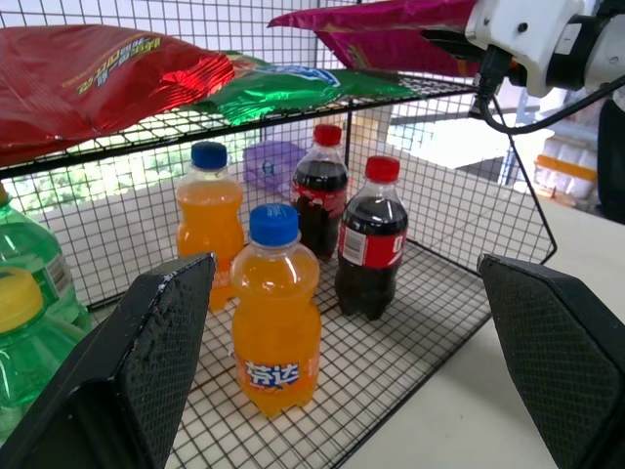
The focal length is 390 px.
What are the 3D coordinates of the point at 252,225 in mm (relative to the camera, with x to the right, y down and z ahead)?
(-36, -6, 226)

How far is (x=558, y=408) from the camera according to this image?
7.0cm

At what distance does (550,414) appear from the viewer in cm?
7.3

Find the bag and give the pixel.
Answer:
(392,28)

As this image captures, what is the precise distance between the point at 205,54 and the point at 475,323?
349mm

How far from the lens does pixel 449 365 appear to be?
1.107ft

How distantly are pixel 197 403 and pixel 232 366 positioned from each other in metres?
0.04

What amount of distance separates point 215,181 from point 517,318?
0.903 feet

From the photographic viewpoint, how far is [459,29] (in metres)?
0.25

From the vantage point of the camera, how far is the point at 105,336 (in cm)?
6.1

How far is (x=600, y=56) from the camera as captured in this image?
0.23 meters

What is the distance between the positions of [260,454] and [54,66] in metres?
0.26

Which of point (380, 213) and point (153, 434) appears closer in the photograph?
point (153, 434)

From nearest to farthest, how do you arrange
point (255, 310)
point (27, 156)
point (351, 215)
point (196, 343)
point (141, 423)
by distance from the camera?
point (141, 423) < point (196, 343) < point (27, 156) < point (255, 310) < point (351, 215)

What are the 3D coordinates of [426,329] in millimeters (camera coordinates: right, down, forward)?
(110, 91, 374)

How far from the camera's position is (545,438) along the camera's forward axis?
7.4cm

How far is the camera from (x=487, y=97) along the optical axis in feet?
0.78

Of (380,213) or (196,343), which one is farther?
(380,213)
